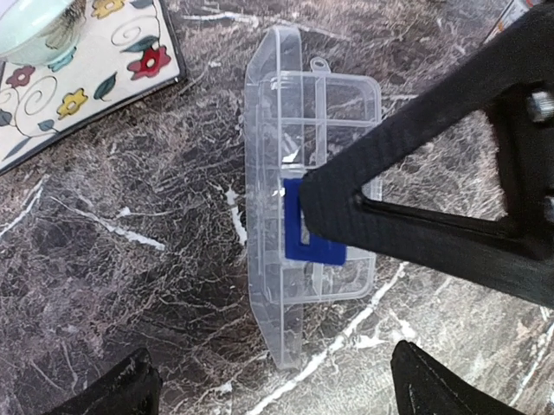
is the gripper left of the mug located at (39, 29)?
no
is the claw on the left of the floral plate located at (47, 101)?
no
To drag the mug located at (39, 29) across to the floral plate located at (47, 101), does it go up or down in the image?
down
